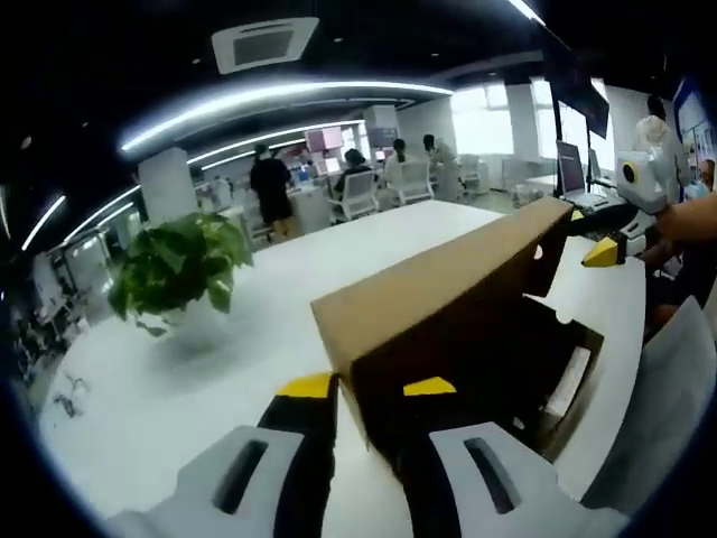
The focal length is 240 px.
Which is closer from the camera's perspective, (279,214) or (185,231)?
(185,231)

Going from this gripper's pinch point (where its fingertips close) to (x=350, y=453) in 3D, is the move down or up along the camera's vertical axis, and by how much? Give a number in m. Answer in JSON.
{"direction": "down", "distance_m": 0.179}

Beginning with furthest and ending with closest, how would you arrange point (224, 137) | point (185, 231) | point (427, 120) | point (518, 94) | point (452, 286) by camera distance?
point (427, 120) → point (224, 137) → point (518, 94) → point (185, 231) → point (452, 286)

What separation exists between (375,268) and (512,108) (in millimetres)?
5274

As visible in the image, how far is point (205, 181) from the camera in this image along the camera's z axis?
4.667m

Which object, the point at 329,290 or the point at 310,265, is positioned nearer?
the point at 329,290

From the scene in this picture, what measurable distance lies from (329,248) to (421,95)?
6.171 m

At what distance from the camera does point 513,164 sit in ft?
12.807

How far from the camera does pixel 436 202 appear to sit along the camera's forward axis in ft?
4.108

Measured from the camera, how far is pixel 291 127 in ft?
17.148

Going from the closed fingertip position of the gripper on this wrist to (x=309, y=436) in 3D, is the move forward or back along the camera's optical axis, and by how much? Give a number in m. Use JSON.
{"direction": "back", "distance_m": 0.065}

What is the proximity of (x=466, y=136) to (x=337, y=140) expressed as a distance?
342.1 cm

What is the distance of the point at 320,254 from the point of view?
0.817 m

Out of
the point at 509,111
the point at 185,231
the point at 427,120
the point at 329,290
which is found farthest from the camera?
the point at 427,120

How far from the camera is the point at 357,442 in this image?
0.239m

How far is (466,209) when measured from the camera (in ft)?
3.493

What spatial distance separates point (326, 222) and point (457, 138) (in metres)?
4.171

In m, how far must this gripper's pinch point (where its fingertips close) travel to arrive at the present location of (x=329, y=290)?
0.475

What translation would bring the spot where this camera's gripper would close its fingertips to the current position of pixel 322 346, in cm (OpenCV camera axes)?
(-8.1, 9.6, 28.9)

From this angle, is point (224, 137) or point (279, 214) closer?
point (279, 214)

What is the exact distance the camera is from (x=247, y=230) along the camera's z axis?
2779 millimetres

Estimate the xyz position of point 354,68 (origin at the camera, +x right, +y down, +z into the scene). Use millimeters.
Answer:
(-238, -3681, 3261)

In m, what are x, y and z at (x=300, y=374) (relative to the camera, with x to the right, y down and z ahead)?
(-0.111, 0.180, 0.357)

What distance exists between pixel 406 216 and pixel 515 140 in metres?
4.629

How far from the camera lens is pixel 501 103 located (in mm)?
3584

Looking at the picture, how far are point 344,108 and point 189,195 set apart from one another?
4.510m

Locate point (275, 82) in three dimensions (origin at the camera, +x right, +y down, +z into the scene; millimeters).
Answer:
(-1558, -3114, 2865)
